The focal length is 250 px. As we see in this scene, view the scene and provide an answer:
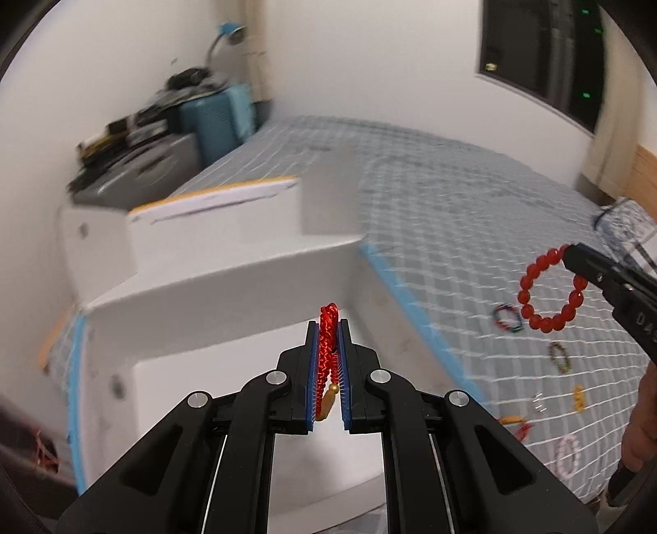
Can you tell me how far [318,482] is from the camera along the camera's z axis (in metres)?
0.192

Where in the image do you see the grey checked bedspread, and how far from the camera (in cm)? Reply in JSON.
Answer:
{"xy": [472, 230], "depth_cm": 56.0}

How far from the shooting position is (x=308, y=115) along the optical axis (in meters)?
1.057

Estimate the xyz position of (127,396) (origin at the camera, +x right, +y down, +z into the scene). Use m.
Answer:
(-0.247, 0.155, 0.208)

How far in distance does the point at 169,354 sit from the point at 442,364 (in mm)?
320

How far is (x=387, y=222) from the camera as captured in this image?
0.545 metres

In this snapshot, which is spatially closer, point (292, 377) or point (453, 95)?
point (292, 377)

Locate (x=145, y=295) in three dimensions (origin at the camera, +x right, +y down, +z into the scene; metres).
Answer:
(-0.185, 0.025, 0.208)

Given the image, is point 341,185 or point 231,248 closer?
point 341,185

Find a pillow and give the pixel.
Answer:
(624, 222)

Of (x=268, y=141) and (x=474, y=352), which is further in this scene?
(x=268, y=141)

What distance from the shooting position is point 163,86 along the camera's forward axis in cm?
65.8

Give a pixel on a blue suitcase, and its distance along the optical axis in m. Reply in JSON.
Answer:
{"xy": [218, 115], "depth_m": 0.769}

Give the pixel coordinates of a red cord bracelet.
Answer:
(329, 349)

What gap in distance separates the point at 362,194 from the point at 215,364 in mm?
536

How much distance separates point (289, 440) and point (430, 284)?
0.318 meters

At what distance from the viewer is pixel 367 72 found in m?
0.863

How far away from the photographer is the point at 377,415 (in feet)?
0.204

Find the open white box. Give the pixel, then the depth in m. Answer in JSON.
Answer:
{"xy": [230, 284], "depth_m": 0.246}

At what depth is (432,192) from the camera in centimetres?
69.8

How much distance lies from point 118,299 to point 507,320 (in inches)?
21.63

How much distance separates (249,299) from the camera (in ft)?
0.889
